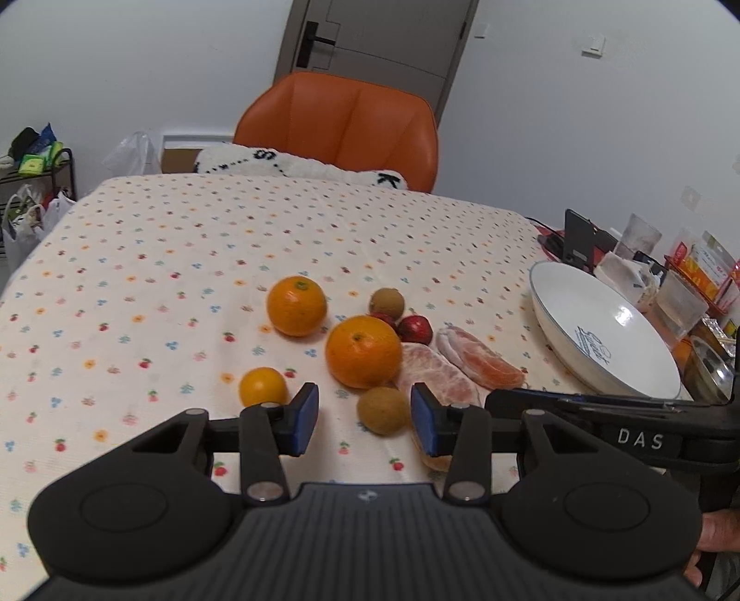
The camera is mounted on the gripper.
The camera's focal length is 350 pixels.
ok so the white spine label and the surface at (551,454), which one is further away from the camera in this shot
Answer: I'd need a view that shows the white spine label, and this one doesn't.
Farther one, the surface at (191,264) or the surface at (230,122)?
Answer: That's the surface at (230,122).
